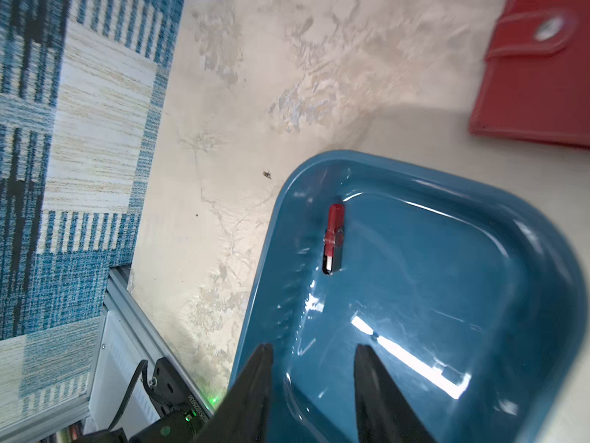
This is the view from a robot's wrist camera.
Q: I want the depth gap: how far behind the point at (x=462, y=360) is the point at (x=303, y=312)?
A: 0.077 meters
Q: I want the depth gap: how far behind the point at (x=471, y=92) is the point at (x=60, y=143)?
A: 0.230 meters
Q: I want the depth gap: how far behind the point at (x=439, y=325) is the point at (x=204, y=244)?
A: 0.170 meters
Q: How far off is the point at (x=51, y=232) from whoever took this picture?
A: 0.429 meters
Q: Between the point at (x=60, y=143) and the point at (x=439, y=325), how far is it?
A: 0.530 meters
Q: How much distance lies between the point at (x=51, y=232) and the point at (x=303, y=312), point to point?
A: 0.444 meters
